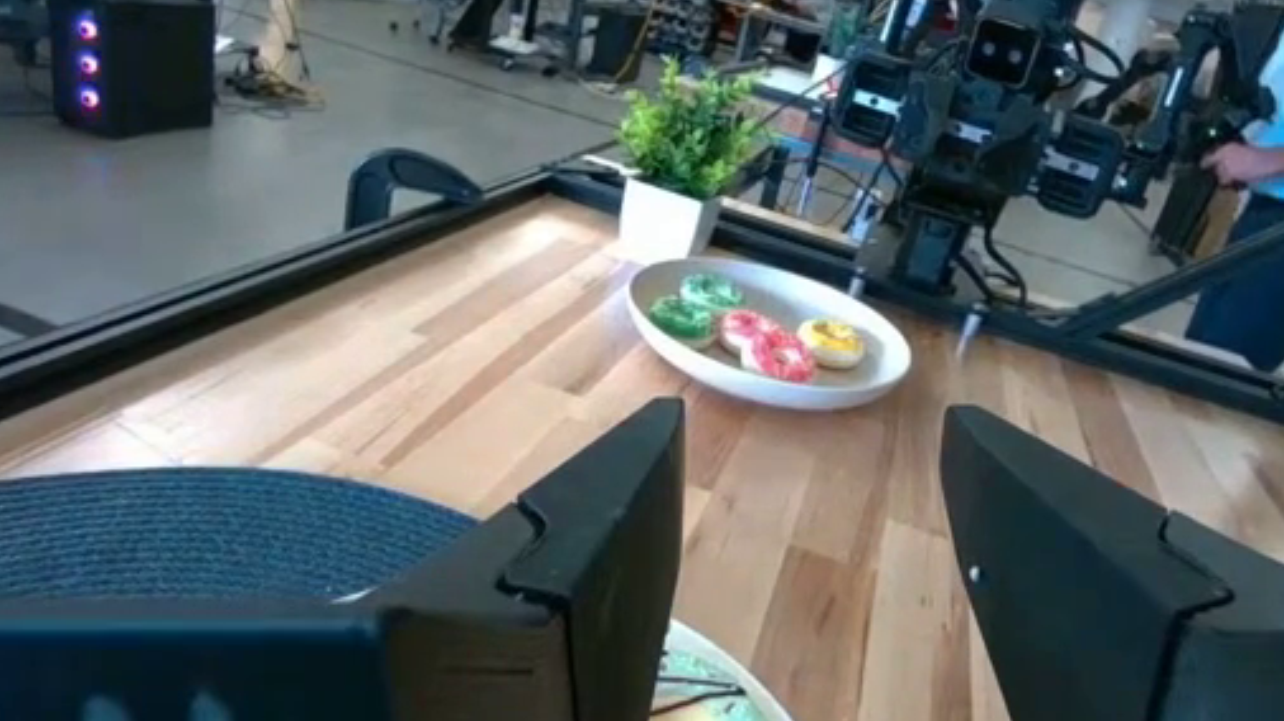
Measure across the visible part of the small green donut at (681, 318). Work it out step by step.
True span ≈ 4.7 cm
Opposite edges: (652, 302), (715, 336)
Apparent span = √((715 − 652)² + (336 − 302)²) = 72 px
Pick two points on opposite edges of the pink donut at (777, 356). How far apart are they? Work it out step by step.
True span ≈ 4.2 cm
Opposite edges: (752, 345), (814, 366)
Apparent span = √((814 − 752)² + (366 − 345)²) = 65 px
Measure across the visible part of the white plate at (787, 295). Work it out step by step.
True span ≈ 19.2 cm
Opposite edges: (627, 300), (908, 370)
Apparent span = √((908 − 627)² + (370 − 300)²) = 290 px
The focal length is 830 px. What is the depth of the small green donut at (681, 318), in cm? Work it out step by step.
Distance = focal length × true span ÷ apparent span = 830 × 4.7 ÷ 72 = 54.2 cm
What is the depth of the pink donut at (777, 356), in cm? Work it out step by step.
Distance = focal length × true span ÷ apparent span = 830 × 4.2 ÷ 65 = 53.6 cm
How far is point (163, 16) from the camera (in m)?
3.073
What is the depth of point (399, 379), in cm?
44.1
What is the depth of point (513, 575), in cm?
6.1
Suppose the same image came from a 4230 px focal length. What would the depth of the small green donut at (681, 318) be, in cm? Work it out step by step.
Distance = focal length × true span ÷ apparent span = 4230 × 4.7 ÷ 72 = 276.1 cm
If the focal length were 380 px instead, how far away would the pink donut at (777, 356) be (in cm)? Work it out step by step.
Distance = focal length × true span ÷ apparent span = 380 × 4.2 ÷ 65 = 24.6 cm
